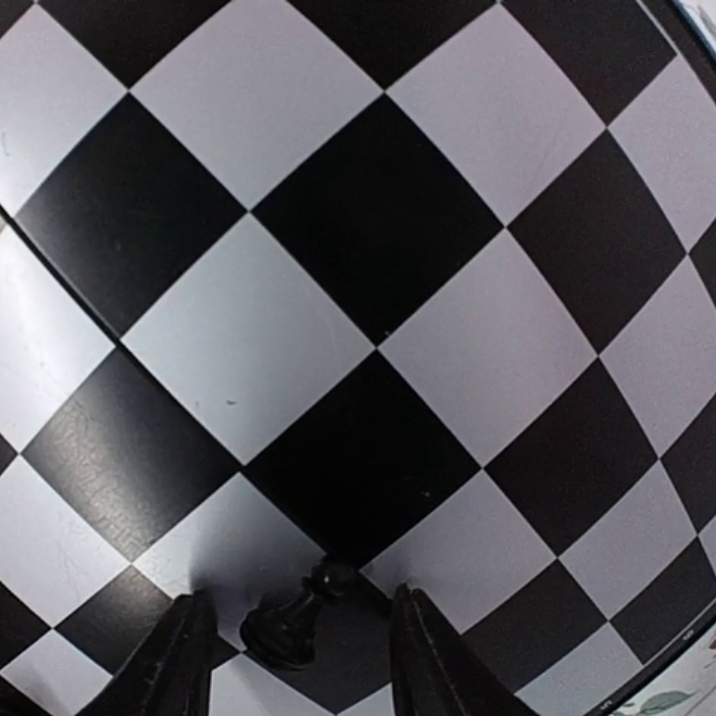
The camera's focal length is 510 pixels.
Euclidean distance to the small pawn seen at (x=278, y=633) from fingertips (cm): 0.6
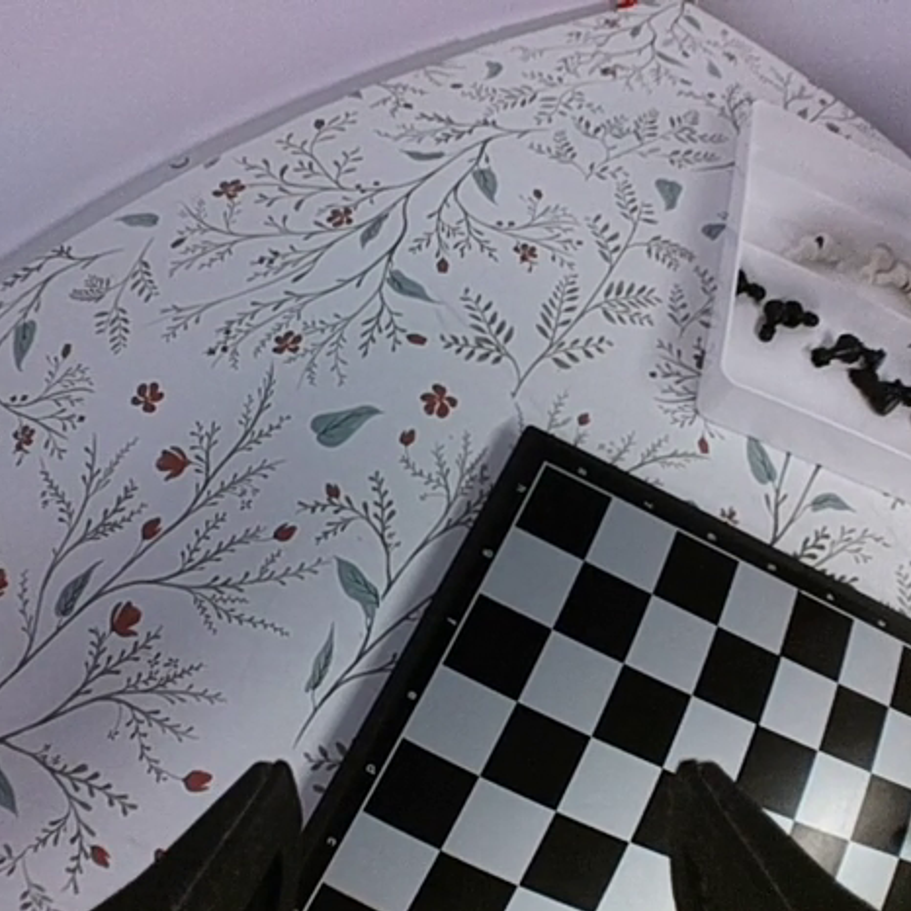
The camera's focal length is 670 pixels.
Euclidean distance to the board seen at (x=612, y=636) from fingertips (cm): 16.7
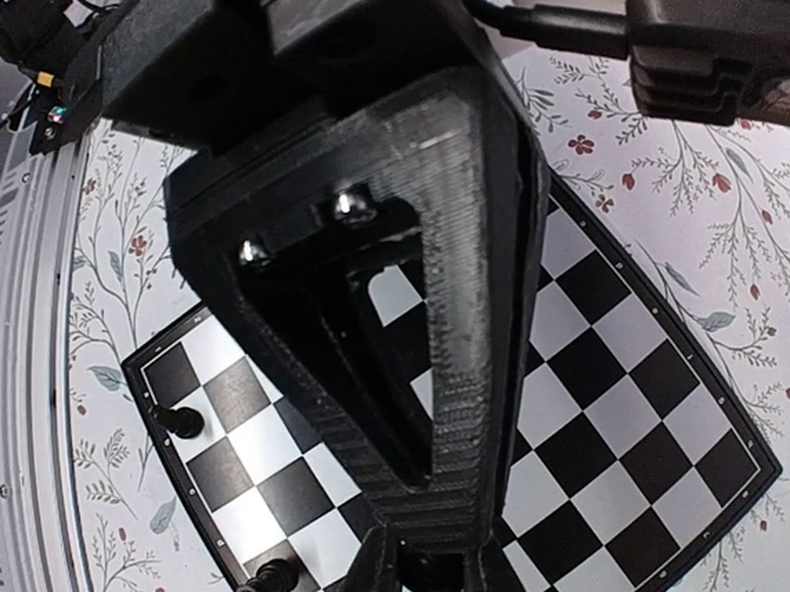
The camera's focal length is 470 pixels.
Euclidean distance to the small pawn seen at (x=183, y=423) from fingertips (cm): 18.0
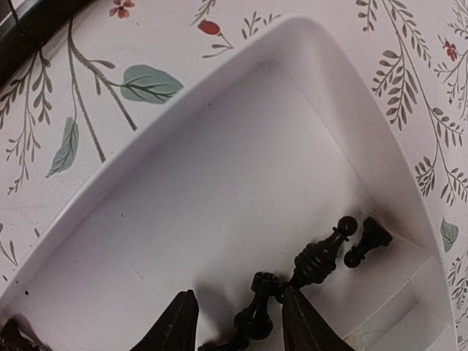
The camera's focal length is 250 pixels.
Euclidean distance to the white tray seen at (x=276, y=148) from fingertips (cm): 6.4
